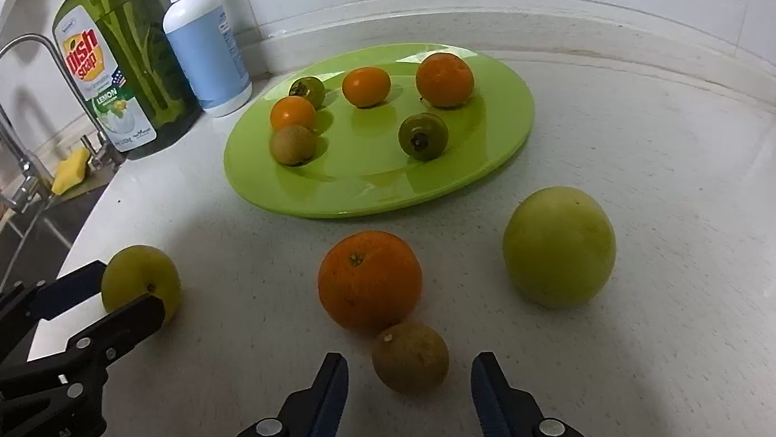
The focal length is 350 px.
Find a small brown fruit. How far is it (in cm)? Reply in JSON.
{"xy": [410, 358], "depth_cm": 11.7}
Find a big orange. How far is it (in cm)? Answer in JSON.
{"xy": [369, 278], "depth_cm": 12.6}
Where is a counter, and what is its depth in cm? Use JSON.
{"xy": [687, 331], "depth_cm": 12.6}
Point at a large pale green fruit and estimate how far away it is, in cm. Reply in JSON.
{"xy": [558, 246], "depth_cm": 11.8}
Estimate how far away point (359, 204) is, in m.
0.170
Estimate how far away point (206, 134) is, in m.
0.281
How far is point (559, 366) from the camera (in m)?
0.130
